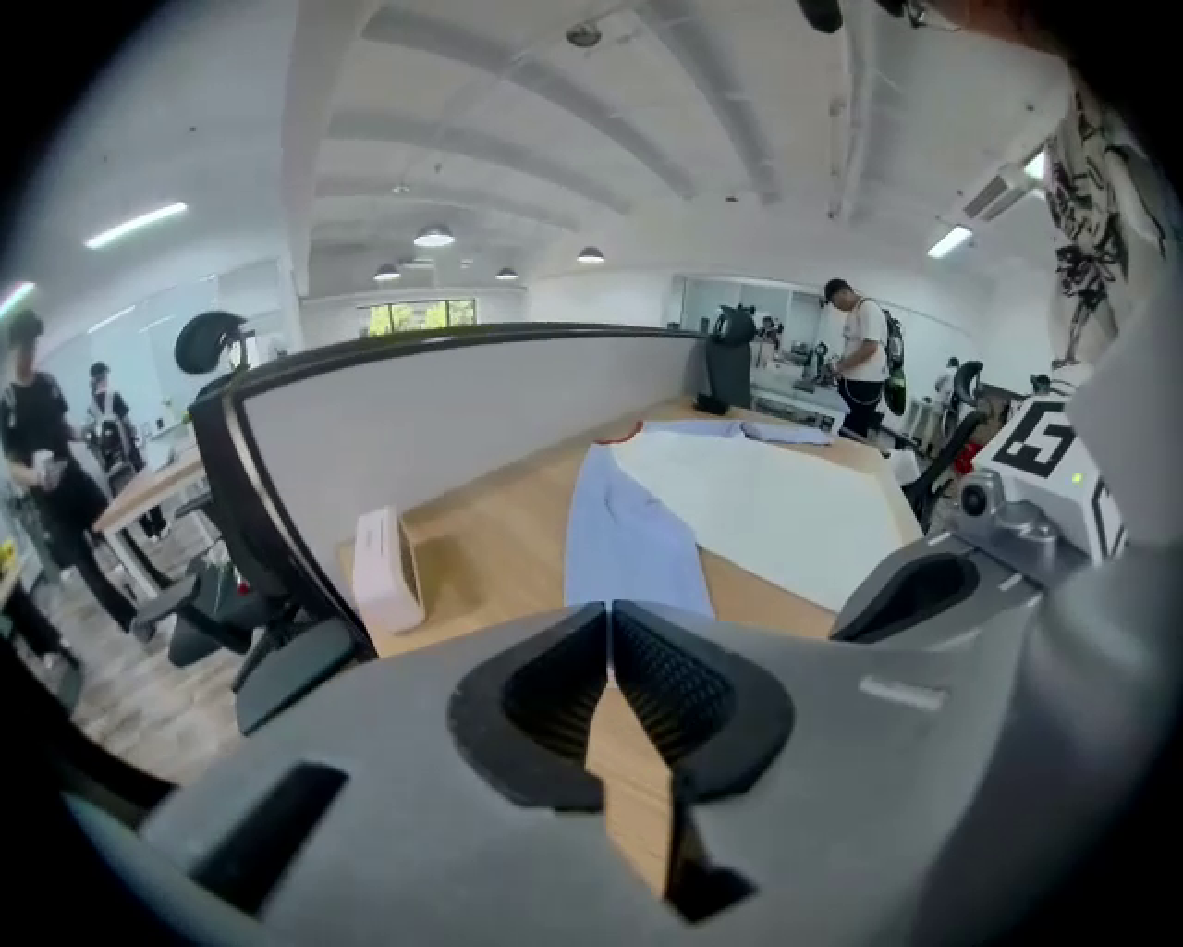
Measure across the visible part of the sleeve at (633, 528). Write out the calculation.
Physical size ≈ 17.9 cm
Edge pixels: (567, 523), (694, 534)
Apparent size = √((694 - 567)² + (534 - 523)²) = 127 px
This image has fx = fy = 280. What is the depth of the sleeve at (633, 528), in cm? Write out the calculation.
Distance = focal length · physical size / apparent size = 280 · 17.9 / 127 = 39.5 cm
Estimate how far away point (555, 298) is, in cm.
627.0
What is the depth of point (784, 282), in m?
3.966
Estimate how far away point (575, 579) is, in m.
0.312
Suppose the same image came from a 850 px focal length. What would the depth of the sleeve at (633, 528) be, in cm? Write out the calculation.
Distance = focal length · physical size / apparent size = 850 · 17.9 / 127 = 119.8 cm
